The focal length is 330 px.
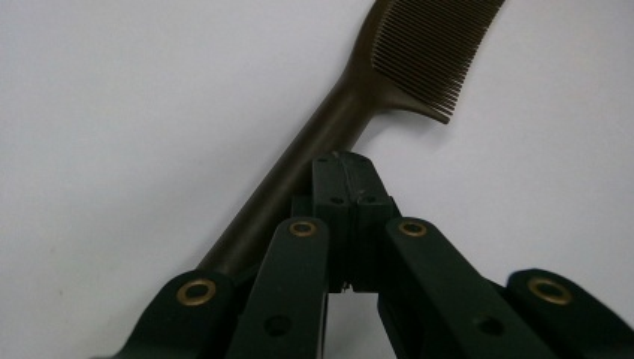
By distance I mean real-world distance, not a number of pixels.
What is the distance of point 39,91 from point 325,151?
110 mm

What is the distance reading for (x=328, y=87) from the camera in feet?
0.448

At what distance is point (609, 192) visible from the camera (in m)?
0.136

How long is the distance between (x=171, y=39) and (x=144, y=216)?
0.248 feet

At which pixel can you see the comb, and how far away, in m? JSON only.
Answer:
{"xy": [434, 53], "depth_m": 0.140}

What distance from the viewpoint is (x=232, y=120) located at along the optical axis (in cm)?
12.6

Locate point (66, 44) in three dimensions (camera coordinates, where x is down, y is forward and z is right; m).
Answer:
(-0.054, 0.128, -0.100)

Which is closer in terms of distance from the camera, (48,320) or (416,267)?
(416,267)

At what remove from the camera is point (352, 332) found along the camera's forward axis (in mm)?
104

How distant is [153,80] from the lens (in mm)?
128

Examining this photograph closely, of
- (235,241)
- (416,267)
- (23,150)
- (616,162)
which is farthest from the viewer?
(616,162)

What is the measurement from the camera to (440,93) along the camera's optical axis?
135 millimetres

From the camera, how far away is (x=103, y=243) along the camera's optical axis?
10.4cm

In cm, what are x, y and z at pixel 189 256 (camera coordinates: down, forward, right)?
(2.5, 10.6, -4.2)

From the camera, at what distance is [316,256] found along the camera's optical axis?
0.062 m

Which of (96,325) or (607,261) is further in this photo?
(607,261)

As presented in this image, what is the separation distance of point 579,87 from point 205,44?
17.4cm
